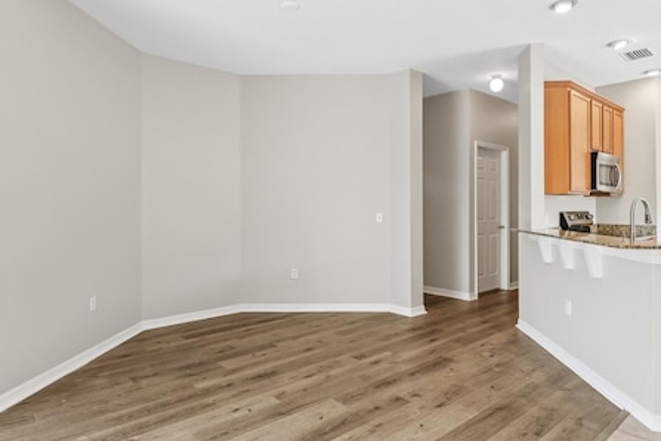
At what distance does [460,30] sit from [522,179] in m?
1.55

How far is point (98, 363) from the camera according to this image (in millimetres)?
3405

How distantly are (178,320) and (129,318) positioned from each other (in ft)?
1.80

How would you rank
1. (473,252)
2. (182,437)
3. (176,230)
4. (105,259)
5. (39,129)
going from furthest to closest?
1. (473,252)
2. (176,230)
3. (105,259)
4. (39,129)
5. (182,437)

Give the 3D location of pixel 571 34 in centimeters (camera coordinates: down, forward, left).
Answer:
(-163, 367, -211)

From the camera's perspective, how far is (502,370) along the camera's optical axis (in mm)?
3200

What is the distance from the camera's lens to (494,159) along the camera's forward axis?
240 inches

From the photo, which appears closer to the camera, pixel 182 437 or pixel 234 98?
pixel 182 437

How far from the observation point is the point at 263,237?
5010 mm

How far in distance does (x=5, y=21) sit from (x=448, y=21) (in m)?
3.14

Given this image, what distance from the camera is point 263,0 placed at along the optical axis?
3098mm

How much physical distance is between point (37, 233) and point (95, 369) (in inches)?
44.3

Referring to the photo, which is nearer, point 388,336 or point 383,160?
point 388,336

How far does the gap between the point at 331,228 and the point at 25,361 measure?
3099mm

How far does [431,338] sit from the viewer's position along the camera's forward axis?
3991mm

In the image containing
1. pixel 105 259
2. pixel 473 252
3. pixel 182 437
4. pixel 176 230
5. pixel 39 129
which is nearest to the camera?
pixel 182 437

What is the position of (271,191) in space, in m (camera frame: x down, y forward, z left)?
(-0.35, 4.99, 0.70)

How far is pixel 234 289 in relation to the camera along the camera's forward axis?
16.3 ft

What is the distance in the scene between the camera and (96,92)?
356 centimetres

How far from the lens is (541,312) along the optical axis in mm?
3862

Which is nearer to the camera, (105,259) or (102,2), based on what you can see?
(102,2)

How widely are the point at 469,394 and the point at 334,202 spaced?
2723mm

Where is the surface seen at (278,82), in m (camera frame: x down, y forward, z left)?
(-1.63, 4.93, 0.61)
